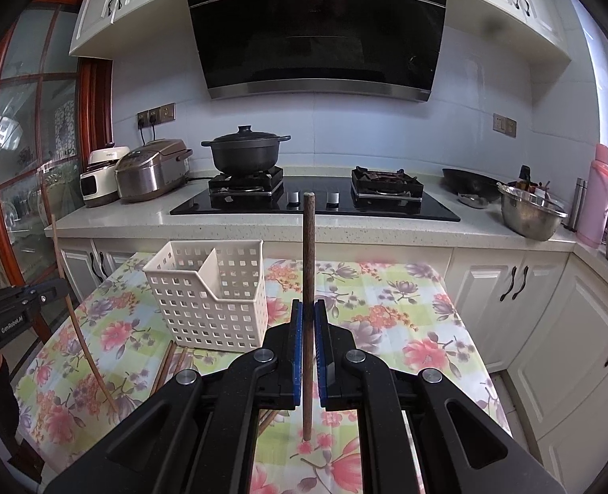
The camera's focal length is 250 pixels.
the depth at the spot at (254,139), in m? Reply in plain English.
Seen from the camera, the spot at (254,139) lies at a depth of 0.672 m.
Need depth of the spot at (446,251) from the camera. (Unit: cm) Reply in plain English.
The distance between the lens and the spot at (446,251) is 54.3 cm.
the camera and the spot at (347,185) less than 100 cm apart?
yes
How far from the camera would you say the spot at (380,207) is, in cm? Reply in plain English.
Looking through the camera, the spot at (380,207) is about 62.2 cm away.
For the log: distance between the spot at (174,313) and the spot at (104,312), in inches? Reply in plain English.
The 3D distance between the spot at (174,313) and the spot at (104,312) comes to 10.4 in.
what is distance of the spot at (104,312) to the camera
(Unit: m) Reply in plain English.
Measured from the camera, the spot at (104,312) is 0.378 m away.
